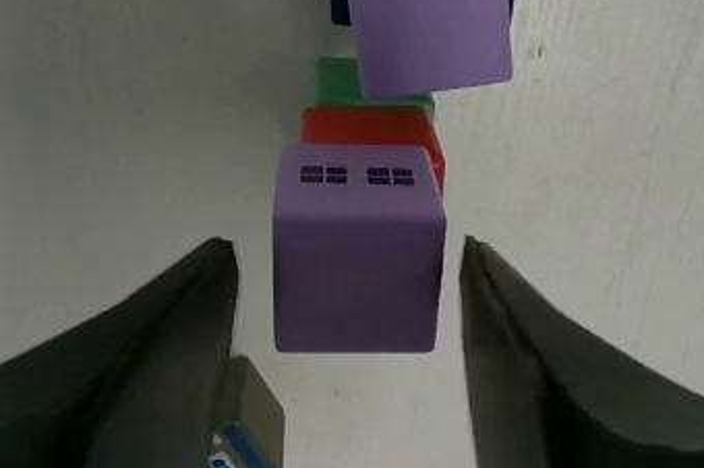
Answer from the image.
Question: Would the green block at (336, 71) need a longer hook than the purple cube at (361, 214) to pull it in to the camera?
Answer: yes

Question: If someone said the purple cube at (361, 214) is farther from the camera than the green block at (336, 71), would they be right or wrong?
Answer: wrong

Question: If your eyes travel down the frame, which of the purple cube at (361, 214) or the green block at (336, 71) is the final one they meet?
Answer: the purple cube

